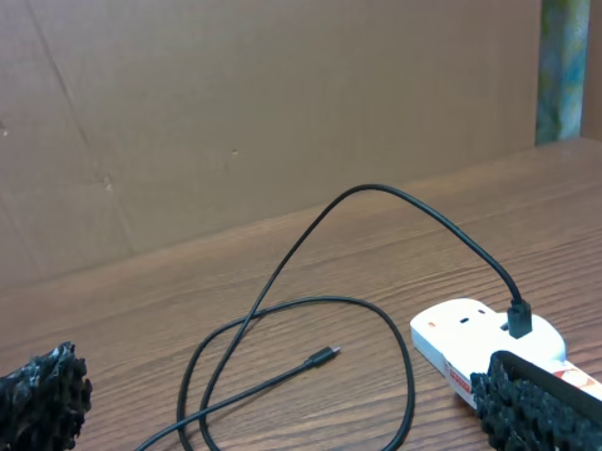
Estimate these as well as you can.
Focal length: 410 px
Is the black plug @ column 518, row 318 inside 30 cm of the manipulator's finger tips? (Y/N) Y
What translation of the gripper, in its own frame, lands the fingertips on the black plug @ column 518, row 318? 14.3 cm to the right, 8.8 cm down and 13.5 cm forward
